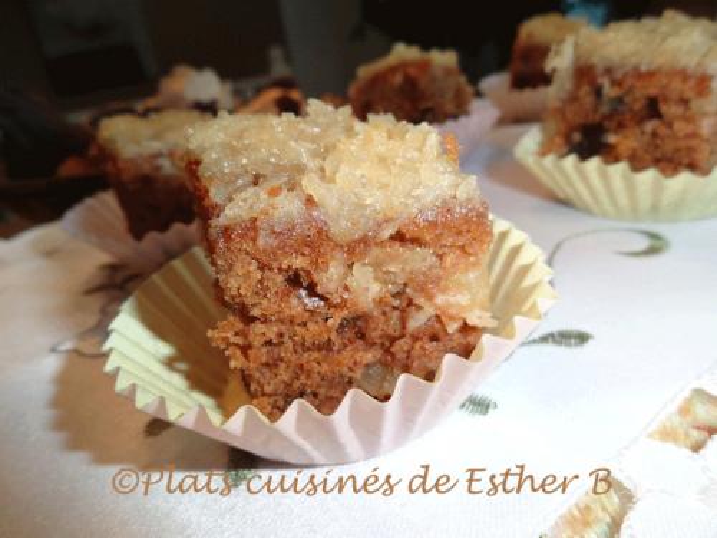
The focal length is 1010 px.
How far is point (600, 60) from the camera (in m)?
0.20
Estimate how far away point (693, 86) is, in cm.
19.4
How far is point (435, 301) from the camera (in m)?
0.15
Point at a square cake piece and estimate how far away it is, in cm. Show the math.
Position in the image: (339, 250)
Opposite edges: (227, 115), (436, 367)
Size in the image = sqrt((436 - 227)^2 + (367 - 115)^2) = 327 px
Actual size: about 4.7 cm
Distance = focal length * actual size / size in the image = 1010 * 4.7 / 327 = 14.5 cm
